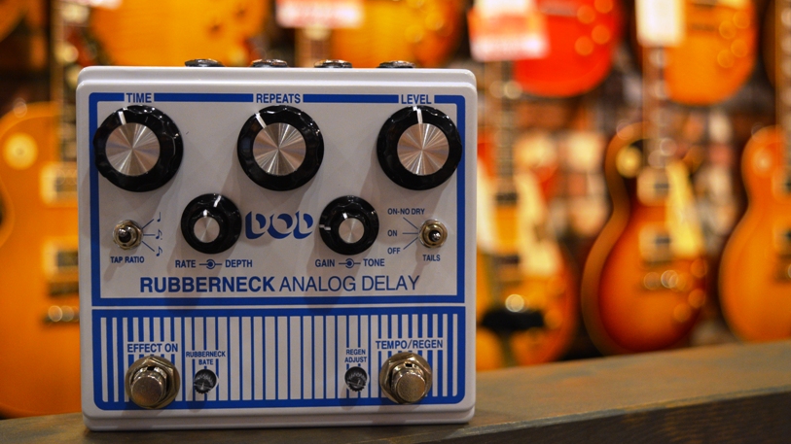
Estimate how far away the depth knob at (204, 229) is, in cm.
39.1
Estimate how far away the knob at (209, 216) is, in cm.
39.1
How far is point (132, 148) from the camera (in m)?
0.350
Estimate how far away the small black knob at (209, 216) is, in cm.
39.1
